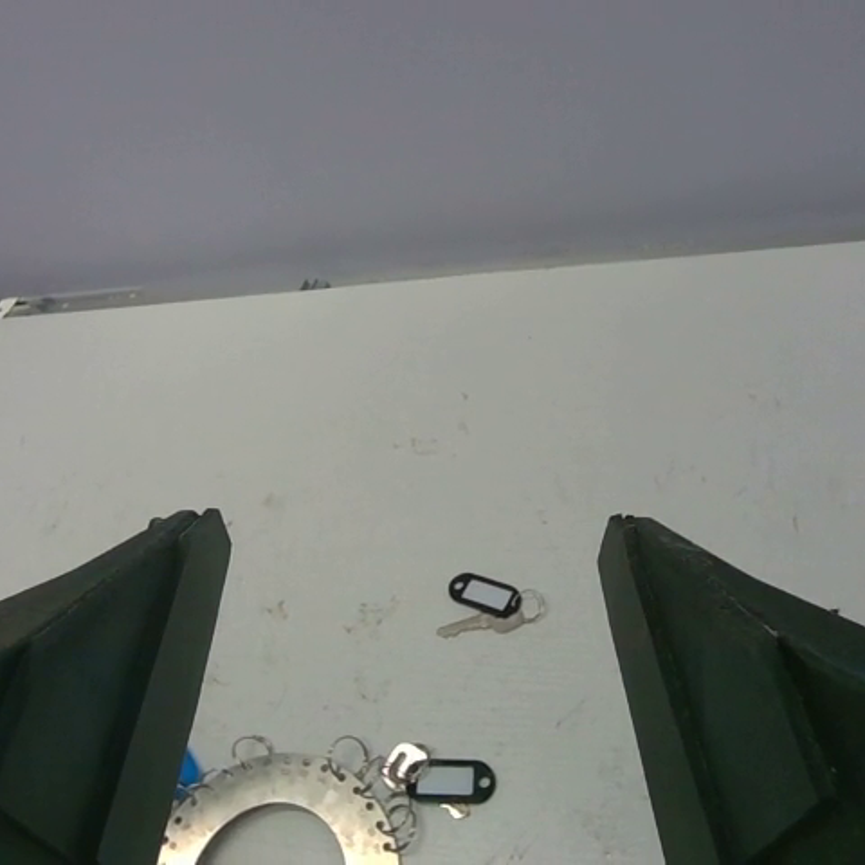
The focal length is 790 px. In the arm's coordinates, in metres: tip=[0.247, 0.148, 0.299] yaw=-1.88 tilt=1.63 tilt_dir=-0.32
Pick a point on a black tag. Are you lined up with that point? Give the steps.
Black tag: at (478, 590)
Going straight down, the gripper lands: below the picture
Offset right in the picture: about -0.044 m
Offset up in the picture: about 0.175 m
Picture right, in the arm's axes = (cos(yaw), sin(yaw)) = (cos(-1.88), sin(-1.88)) = (-0.304, -0.953)
Picture up, in the arm's axes = (-sin(yaw), cos(yaw)) = (0.953, -0.304)
Move = offset right * picture right + offset up * picture up = -0.044 * (-0.304, -0.953) + 0.175 * (0.953, -0.304) = (0.180, -0.011) m
New position = tip + move = (0.247, 0.148) + (0.180, -0.011) = (0.427, 0.137) m
Distance to move = sqrt(0.180^2 + (-0.011)^2) = 0.180 m
Lined up (within 0.02 m)? 0.180 >= 0.02, so no
